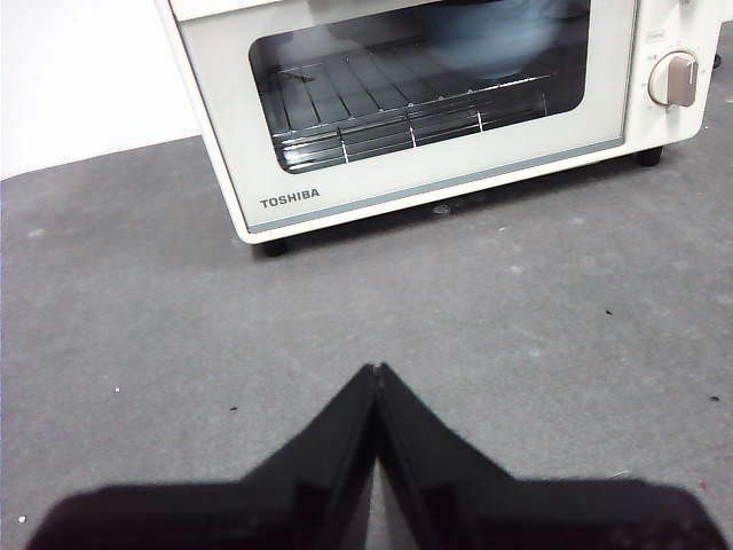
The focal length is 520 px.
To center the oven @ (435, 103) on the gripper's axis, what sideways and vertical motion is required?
4.0 cm to the right / 5.7 cm up
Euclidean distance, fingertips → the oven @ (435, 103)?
roughly 27.4 cm
